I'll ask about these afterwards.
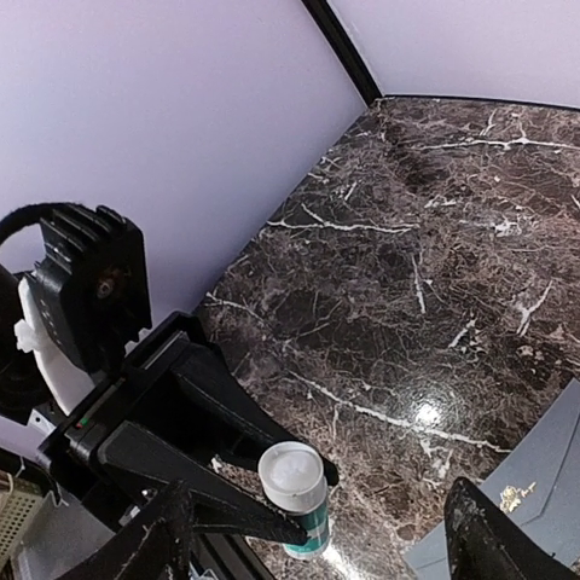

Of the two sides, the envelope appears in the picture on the right.
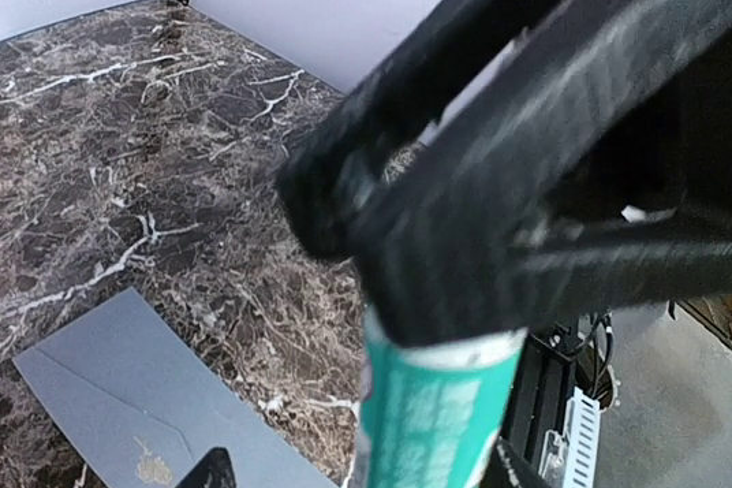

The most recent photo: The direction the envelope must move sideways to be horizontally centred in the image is right.
